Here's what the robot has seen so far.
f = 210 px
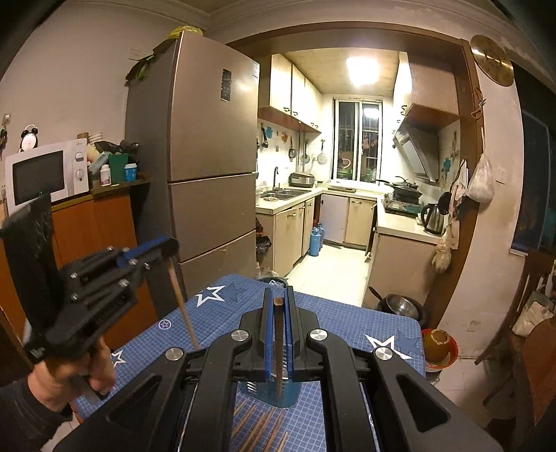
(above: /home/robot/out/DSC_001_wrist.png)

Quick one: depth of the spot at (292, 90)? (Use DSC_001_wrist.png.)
I'd estimate 1.85 meters.
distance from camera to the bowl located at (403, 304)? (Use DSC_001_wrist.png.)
Estimated at 1.30 meters.
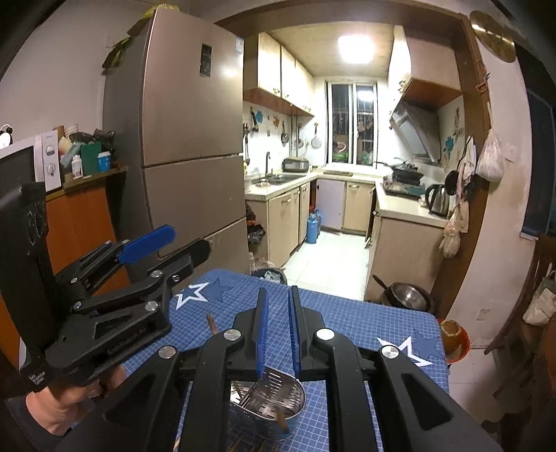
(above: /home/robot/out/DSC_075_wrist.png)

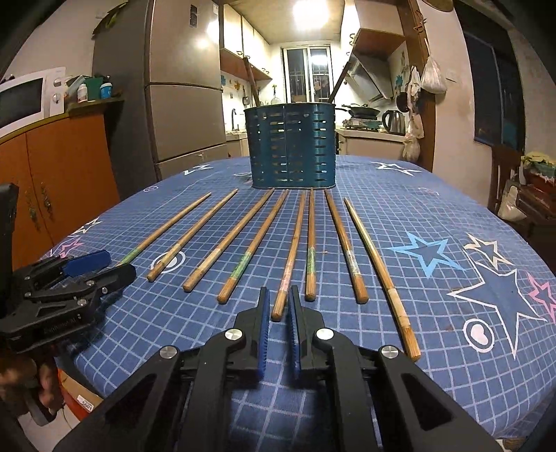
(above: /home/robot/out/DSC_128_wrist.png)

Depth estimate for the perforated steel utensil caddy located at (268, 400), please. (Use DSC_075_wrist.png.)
The depth is 0.30 meters.
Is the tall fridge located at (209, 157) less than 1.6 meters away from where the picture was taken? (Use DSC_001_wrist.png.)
yes
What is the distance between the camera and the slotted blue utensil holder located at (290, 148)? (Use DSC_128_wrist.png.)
Roughly 0.31 meters from the viewpoint.
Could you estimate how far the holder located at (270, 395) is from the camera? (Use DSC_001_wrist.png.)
0.33 meters.
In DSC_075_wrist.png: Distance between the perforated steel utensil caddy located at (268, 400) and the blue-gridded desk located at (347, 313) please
0.32 meters or so.
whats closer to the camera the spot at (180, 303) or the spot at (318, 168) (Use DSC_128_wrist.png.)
The spot at (180, 303) is nearer the lens.
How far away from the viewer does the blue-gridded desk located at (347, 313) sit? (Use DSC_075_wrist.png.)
Maybe 0.52 meters.
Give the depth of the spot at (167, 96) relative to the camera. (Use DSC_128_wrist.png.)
It's 0.67 meters away.
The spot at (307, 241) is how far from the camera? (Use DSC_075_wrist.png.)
Roughly 2.64 meters from the viewpoint.
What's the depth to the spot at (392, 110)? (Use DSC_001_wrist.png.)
That's 2.43 meters.
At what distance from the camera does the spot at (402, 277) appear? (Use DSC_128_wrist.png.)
About 0.14 meters.
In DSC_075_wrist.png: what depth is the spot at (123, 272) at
Roughly 0.79 meters from the viewpoint.
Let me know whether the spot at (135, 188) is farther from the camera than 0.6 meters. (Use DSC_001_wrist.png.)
yes
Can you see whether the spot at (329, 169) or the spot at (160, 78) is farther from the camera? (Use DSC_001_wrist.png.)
The farther one is the spot at (329, 169).
